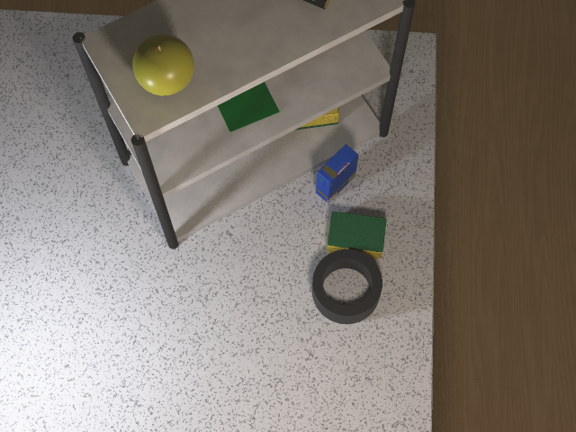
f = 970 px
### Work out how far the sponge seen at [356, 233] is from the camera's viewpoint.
5.0 feet

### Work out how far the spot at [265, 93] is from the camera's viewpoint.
4.7 feet

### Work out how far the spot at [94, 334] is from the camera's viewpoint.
4.9 feet

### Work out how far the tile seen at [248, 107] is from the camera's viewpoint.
4.7 feet

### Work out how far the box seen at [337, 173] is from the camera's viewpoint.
4.9 feet

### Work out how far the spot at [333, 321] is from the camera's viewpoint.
5.0 feet

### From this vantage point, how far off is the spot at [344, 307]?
4.8 feet

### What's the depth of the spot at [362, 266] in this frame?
4.9 feet

